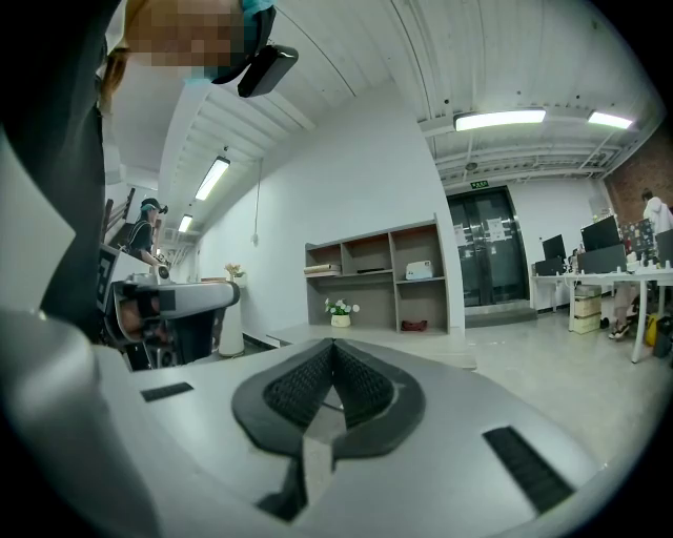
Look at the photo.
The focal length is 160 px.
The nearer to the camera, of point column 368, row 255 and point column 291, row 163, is point column 368, row 255.
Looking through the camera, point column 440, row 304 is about 76 cm away.
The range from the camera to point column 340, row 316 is 101 cm.
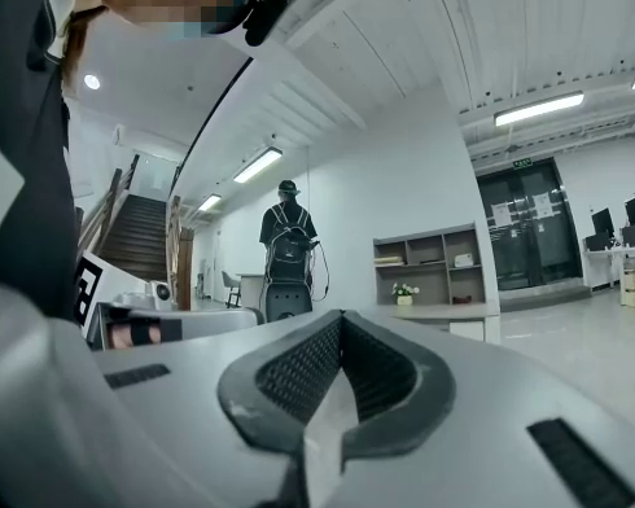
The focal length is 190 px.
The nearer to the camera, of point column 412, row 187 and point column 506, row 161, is point column 412, row 187.
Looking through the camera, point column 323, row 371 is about 9 cm away.
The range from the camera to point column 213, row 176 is 360 cm.
